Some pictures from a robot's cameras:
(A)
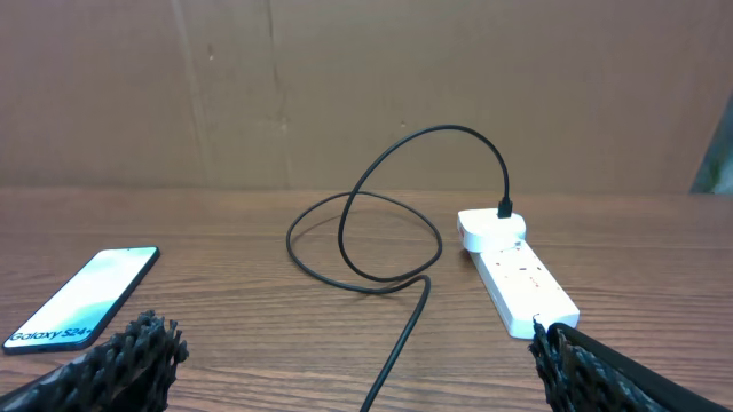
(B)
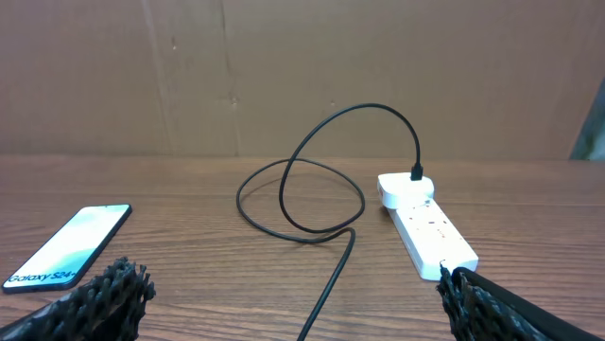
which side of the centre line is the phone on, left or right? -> Left.
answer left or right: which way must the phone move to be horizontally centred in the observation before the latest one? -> Right.
